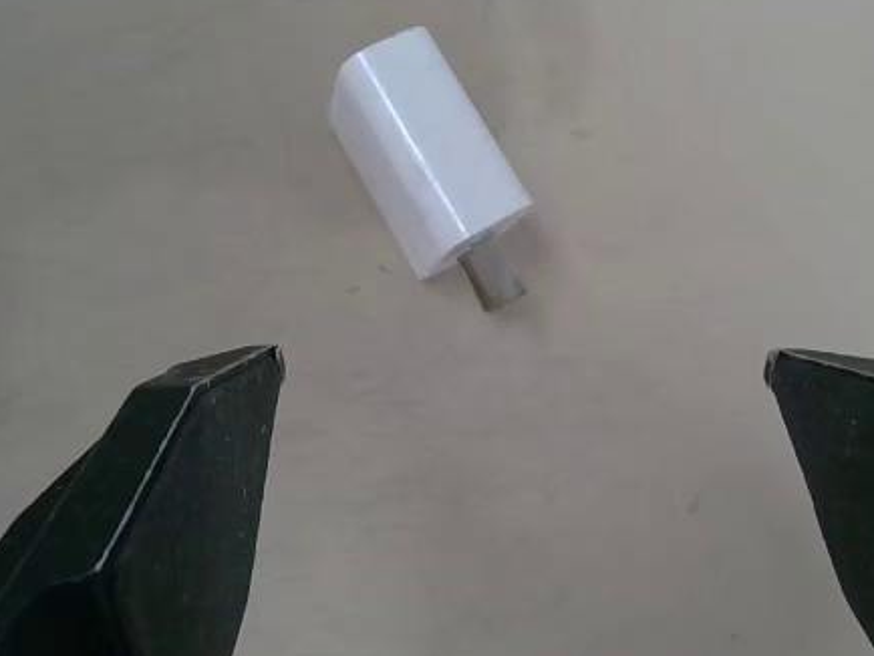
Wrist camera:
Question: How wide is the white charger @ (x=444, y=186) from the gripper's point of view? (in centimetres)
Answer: Approximately 3.0cm.

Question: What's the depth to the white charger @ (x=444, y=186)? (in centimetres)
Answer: Approximately 16.3cm.

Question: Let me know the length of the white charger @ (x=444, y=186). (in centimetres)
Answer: Approximately 6.3cm.

